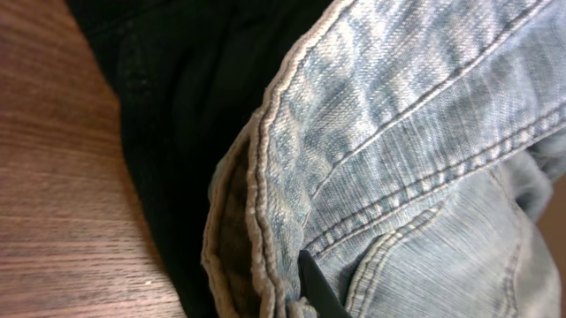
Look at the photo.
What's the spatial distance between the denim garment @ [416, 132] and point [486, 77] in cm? 4.7
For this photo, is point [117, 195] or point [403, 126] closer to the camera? point [117, 195]
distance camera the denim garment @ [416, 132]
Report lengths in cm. 14.7
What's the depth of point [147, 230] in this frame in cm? 12.8
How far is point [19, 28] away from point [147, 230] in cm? 8.5
